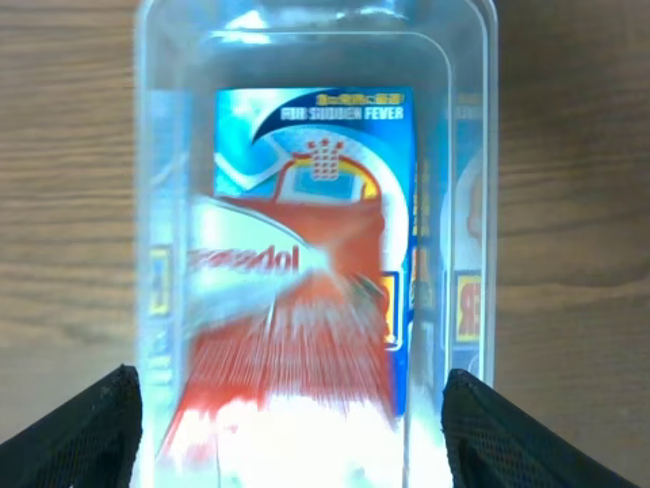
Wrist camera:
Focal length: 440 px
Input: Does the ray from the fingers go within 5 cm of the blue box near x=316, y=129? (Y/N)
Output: Y
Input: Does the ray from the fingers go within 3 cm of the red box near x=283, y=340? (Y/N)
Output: N
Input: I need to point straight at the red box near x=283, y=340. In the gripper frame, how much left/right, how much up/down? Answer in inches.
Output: 0.2 in to the left / 2.6 in down
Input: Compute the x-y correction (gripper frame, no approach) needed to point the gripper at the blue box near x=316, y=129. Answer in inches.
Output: 0.5 in to the right / 1.2 in up
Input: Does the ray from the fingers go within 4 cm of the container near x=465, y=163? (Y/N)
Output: N
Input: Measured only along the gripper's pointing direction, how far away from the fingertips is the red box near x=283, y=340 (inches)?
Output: 4.3 in
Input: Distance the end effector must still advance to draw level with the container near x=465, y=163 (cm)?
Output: 18.0 cm
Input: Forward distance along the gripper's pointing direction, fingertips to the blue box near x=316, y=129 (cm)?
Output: 15.1 cm
